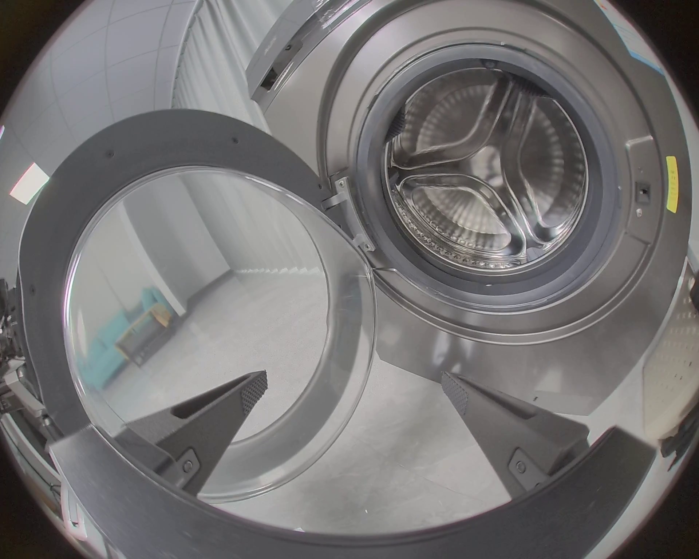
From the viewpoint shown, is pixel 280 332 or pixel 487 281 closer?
pixel 487 281

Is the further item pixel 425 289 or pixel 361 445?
pixel 361 445

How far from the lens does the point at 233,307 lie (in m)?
1.618

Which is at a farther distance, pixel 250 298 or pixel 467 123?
pixel 250 298

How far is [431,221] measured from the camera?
492 millimetres

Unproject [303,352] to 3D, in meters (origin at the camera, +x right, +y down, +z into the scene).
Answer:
(-0.204, 0.318, 0.786)

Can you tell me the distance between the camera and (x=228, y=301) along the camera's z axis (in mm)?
1801

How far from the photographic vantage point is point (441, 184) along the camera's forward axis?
437 mm

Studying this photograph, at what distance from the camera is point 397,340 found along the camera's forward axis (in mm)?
439

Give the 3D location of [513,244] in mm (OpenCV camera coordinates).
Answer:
(417, -90, 387)

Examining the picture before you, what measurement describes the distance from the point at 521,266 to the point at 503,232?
0.232 m

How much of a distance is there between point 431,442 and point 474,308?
341mm

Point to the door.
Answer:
(182,292)

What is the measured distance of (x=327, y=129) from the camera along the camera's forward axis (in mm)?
231

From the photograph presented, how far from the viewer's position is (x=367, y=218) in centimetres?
28.6

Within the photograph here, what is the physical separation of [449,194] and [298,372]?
794mm

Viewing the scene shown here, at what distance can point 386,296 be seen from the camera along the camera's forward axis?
36.4 centimetres

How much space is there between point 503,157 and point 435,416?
621 millimetres
